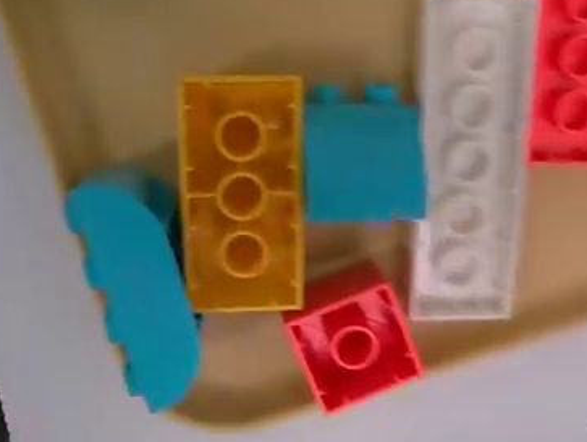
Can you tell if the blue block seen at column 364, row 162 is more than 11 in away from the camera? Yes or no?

No.

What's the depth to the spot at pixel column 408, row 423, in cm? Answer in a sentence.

The distance from the camera to the spot at pixel column 408, row 423 is 22.1 cm.

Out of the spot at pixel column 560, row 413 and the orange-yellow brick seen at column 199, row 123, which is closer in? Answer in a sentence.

Comparing the spot at pixel column 560, row 413 with the orange-yellow brick seen at column 199, row 123, the nearer to the camera is the orange-yellow brick seen at column 199, row 123.

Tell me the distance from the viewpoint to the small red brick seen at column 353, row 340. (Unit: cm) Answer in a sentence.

Along the camera's viewing axis, the small red brick seen at column 353, row 340 is 19.0 cm out.

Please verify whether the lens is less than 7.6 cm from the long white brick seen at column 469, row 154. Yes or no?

No.

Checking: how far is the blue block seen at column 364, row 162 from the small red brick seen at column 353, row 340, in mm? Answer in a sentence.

Between the blue block seen at column 364, row 162 and the small red brick seen at column 353, row 340, the distance is 57 mm.

